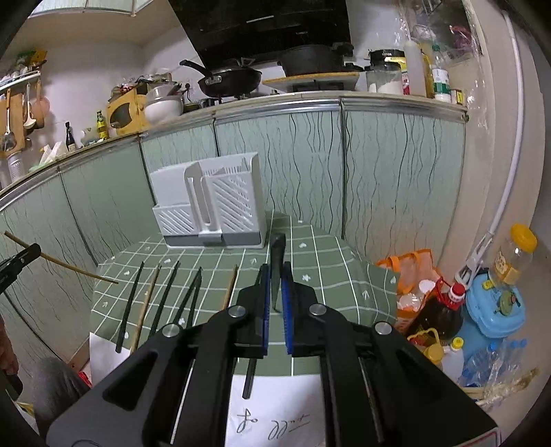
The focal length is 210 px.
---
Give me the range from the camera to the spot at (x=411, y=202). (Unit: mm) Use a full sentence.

The camera sees the spot at (x=411, y=202) at a depth of 605 mm.

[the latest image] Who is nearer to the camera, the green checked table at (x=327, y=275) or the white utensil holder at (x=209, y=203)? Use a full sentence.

Of the two, the green checked table at (x=327, y=275) and the white utensil holder at (x=209, y=203), the one nearest the camera is the green checked table.

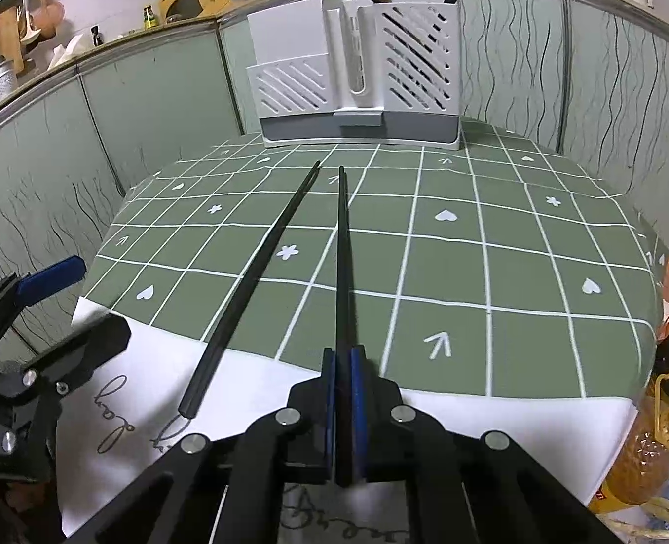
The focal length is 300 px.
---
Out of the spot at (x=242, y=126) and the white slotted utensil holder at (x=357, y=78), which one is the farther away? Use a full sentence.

Between the spot at (x=242, y=126) and the white slotted utensil holder at (x=357, y=78), the more distant from the lens is the spot at (x=242, y=126).

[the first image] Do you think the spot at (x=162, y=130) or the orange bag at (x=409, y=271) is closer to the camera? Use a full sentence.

In the comparison between the spot at (x=162, y=130) and the orange bag at (x=409, y=271), the closer to the camera is the orange bag at (x=409, y=271).

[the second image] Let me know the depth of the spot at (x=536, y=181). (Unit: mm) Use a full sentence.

The range from the camera to the spot at (x=536, y=181) is 230 mm.

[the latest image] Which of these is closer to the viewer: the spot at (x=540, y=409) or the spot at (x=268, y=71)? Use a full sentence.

Of the spot at (x=540, y=409) and the spot at (x=268, y=71), the lower depth value goes to the spot at (x=540, y=409).

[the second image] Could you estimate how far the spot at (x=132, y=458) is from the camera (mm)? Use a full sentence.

From the lens, the spot at (x=132, y=458) is about 98 mm away.

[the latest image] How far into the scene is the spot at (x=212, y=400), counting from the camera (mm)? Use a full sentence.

The spot at (x=212, y=400) appears at a camera distance of 124 mm.

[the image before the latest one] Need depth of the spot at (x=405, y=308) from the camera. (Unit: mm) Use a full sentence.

The z-distance from the camera to the spot at (x=405, y=308) is 447 mm.

